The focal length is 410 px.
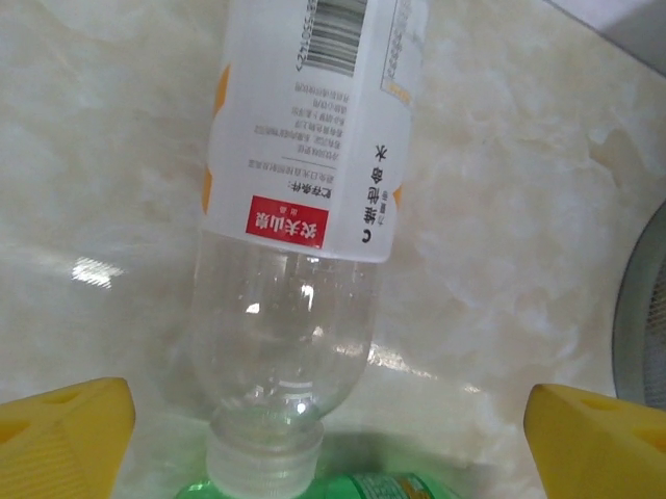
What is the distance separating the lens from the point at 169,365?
0.167m

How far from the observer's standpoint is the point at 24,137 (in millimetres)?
148

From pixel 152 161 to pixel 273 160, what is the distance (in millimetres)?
75

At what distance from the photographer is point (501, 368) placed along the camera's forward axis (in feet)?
0.703

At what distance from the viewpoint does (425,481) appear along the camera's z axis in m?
0.175

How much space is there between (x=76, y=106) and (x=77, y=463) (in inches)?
5.17

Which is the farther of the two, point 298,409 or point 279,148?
point 298,409

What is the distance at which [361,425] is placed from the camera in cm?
19.3

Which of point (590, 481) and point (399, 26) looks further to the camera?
point (399, 26)

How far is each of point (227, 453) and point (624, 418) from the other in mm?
113

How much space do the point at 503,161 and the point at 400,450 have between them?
0.153 meters

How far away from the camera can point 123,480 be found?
0.534 ft

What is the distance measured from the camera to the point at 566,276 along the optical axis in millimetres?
223

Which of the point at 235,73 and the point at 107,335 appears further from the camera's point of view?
the point at 107,335

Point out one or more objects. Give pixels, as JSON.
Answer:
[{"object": "clear bottle", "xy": [283, 323]}, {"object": "green bottle", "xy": [354, 487]}]

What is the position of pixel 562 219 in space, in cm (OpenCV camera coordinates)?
(12.8, -1.8, 22.0)

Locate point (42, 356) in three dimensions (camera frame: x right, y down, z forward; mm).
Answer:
(-108, 39, 154)

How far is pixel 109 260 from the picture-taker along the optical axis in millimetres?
159
